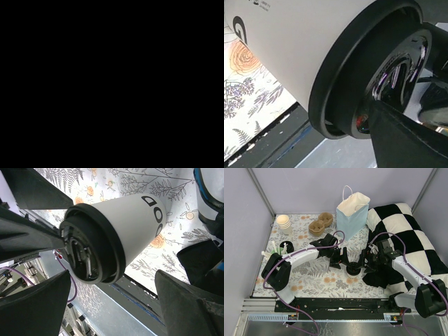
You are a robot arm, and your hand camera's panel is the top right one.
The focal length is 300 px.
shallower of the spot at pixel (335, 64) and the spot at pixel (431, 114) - the spot at pixel (335, 64)
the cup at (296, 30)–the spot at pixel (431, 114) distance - 84mm
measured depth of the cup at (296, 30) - 151mm
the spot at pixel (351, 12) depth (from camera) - 141mm
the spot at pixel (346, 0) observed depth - 148mm
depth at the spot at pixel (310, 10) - 151mm
